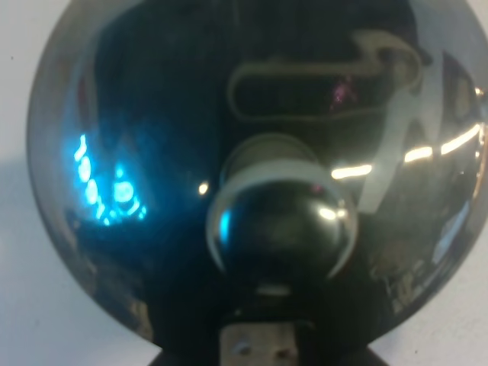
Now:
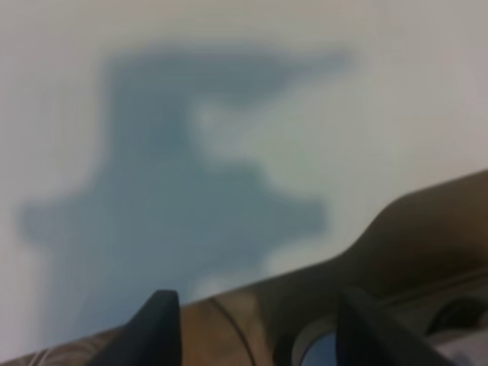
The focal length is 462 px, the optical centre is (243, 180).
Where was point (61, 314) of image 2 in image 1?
out of view
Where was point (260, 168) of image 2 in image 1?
out of view
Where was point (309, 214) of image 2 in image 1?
out of view
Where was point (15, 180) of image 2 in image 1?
out of view
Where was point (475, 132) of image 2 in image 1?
out of view
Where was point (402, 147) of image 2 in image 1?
out of view
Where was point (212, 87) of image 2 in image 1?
out of view
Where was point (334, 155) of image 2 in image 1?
out of view
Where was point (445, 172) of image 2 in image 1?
out of view
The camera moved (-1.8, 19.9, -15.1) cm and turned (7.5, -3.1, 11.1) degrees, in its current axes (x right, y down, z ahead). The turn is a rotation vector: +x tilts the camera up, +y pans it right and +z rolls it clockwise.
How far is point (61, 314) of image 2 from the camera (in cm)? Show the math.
Same point in image 1: out of view, so can't triangulate
Depth: about 31.3 cm
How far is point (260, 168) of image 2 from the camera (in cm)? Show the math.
Same point in image 1: out of view, so can't triangulate
Depth: about 32.5 cm
